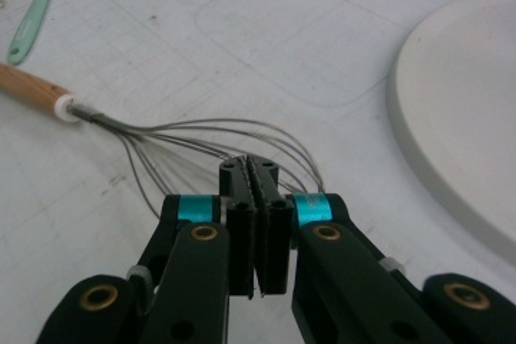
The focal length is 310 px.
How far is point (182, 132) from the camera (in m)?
0.183
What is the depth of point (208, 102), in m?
0.193
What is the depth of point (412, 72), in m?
0.174
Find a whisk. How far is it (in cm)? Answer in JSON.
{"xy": [149, 142], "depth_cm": 18.2}
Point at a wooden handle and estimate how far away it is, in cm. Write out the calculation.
Position in the image: (33, 89)
Endpoints: (7, 93), (18, 71)
Size in pixels = sqrt((18 - 7)^2 + (93 - 71)^2) = 25 px
Physical size: about 1.6 cm
Distance from the camera = focal length * physical size / size in pixels = 310 * 1.6 / 25 = 19.8 cm
